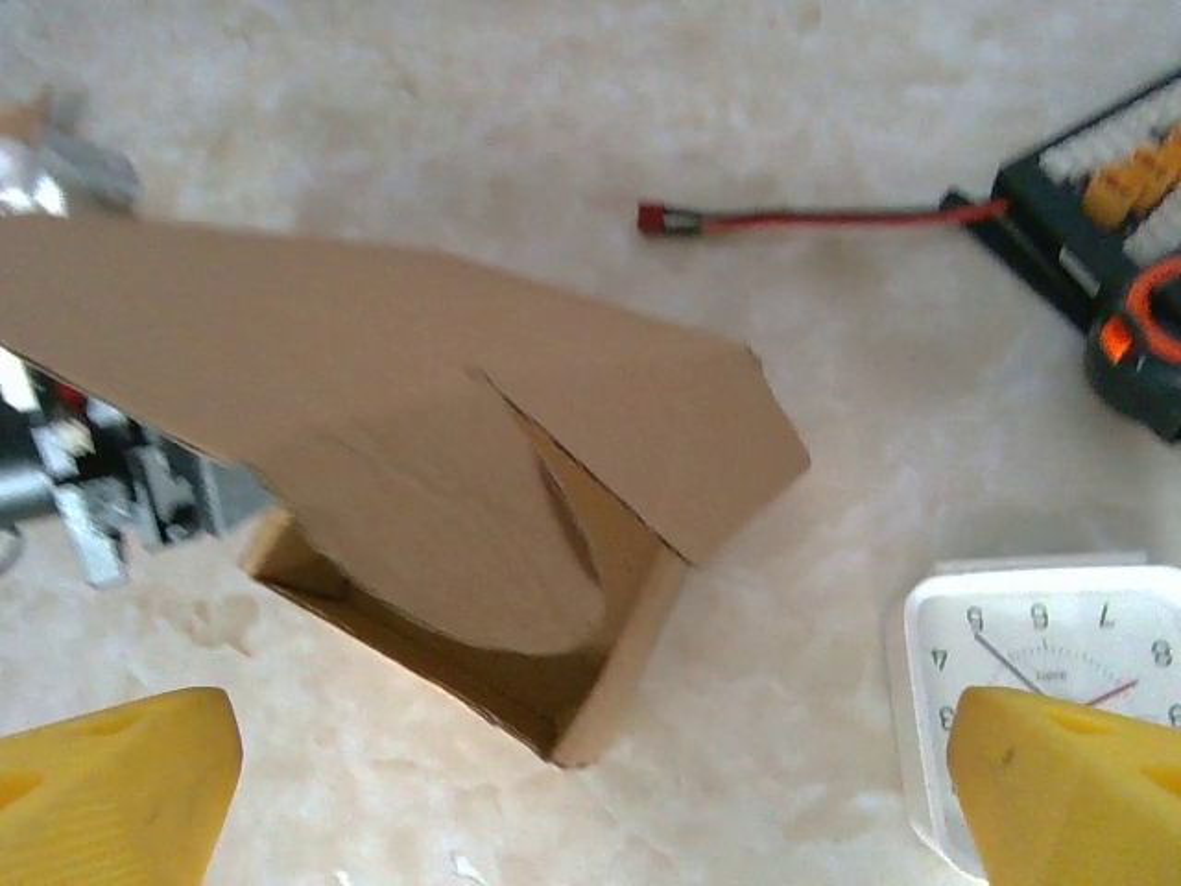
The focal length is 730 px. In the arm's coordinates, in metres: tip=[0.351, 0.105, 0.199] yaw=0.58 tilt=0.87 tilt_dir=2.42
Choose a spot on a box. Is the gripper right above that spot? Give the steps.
Box: at (406, 388)
Going straight down, the gripper lands at: (750, 730)
Gap right in the picture ≈ -0.028 m
Gap up in the picture ≈ 0.050 m
Picture right, in the arm's axes = (cos(yaw), sin(yaw)) = (cos(0.58), sin(0.58)) = (0.836, 0.548)
Picture up, in the arm's axes = (-sin(yaw), cos(yaw)) = (-0.548, 0.836)
Move = gap right × picture right + gap up × picture up = -0.028 × (0.836, 0.548) + 0.050 × (-0.548, 0.836) = (-0.051, 0.026) m
New position = tip + move = (0.351, 0.105) + (-0.051, 0.026) = (0.300, 0.131) m
Distance to move = √((-0.051)² + 0.026²) = 0.057 m
Lined up (within 0.02 m)? 0.057 ≥ 0.02, so no
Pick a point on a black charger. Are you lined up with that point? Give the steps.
Black charger: at (1108, 222)
Going straight down, the gripper lands at: (750, 730)
Gap right in the picture ≈ 0.146 m
Gap up in the picture ≈ 0.171 m
Picture right, in the arm's axes = (cos(yaw), sin(yaw)) = (cos(0.58), sin(0.58)) = (0.836, 0.548)
Picture up, in the arm's axes = (-sin(yaw), cos(yaw)) = (-0.548, 0.836)
Move = gap right × picture right + gap up × picture up = 0.146 × (0.836, 0.548) + 0.171 × (-0.548, 0.836) = (0.028, 0.223) m
New position = tip + move = (0.351, 0.105) + (0.028, 0.223) = (0.379, 0.328) m
Distance to move = √(0.028² + 0.223²) = 0.225 m
Lined up (within 0.02 m)? 0.225 ≥ 0.02, so no
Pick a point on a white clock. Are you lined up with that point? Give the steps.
White clock: at (1032, 665)
Going straight down, the gripper lands at: (750, 730)
Gap right in the picture ≈ 0.088 m
Gap up in the picture ≈ 0.017 m
Picture right, in the arm's axes = (cos(yaw), sin(yaw)) = (cos(0.58), sin(0.58)) = (0.836, 0.548)
Picture up, in the arm's axes = (-sin(yaw), cos(yaw)) = (-0.548, 0.836)
Move = gap right × picture right + gap up × picture up = 0.088 × (0.836, 0.548) + 0.017 × (-0.548, 0.836) = (0.064, 0.062) m
New position = tip + move = (0.351, 0.105) + (0.064, 0.062) = (0.415, 0.167) m
Distance to move = √(0.064² + 0.062²) = 0.089 m
Lined up (within 0.02 m)? 0.089 ≥ 0.02, so no
